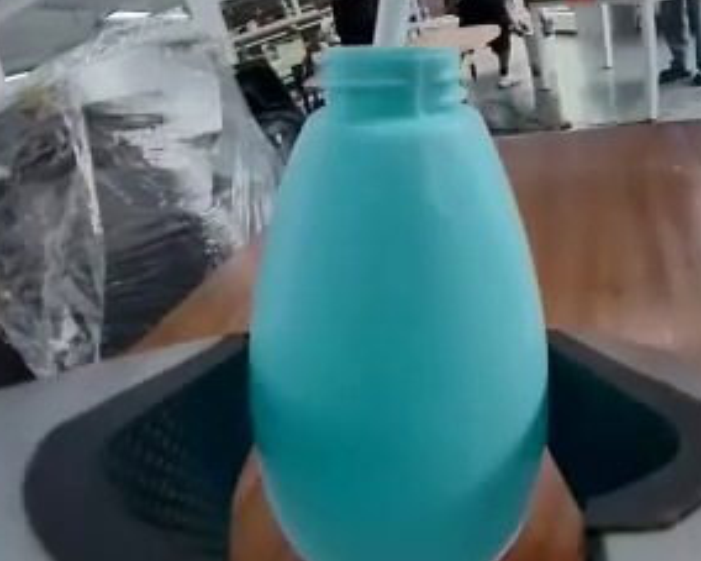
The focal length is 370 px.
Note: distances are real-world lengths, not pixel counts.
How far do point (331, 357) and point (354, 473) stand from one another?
2.4cm

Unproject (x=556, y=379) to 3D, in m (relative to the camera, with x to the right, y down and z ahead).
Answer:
(0.041, 0.023, 0.073)

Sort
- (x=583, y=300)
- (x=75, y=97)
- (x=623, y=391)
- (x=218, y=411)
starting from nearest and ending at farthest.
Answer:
(x=623, y=391)
(x=218, y=411)
(x=583, y=300)
(x=75, y=97)

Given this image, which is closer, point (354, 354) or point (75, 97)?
point (354, 354)

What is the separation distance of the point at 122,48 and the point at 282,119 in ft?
3.084

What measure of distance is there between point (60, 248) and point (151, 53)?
289 millimetres

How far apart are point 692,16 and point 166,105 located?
2822 mm

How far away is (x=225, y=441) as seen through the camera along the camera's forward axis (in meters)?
0.081

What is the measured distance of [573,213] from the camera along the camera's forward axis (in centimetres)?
29.8

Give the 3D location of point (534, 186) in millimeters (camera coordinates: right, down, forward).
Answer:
(192, -90, 351)

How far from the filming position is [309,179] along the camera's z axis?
0.217 ft

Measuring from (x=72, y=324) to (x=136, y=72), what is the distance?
0.365m

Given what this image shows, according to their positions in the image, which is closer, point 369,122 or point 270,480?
point 369,122

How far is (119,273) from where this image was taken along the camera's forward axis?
514 millimetres

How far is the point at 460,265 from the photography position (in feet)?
0.206

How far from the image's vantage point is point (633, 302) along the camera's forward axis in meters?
0.216

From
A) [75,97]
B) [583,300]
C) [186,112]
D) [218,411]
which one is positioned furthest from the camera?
[186,112]

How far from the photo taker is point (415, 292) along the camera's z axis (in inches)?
2.46

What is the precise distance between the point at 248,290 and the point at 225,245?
21.9 cm

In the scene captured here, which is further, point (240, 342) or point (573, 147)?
point (573, 147)

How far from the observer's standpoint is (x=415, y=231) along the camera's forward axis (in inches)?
2.39

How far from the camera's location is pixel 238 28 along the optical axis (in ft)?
10.054

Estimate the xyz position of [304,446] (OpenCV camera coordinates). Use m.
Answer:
(-0.009, 0.033, 0.076)
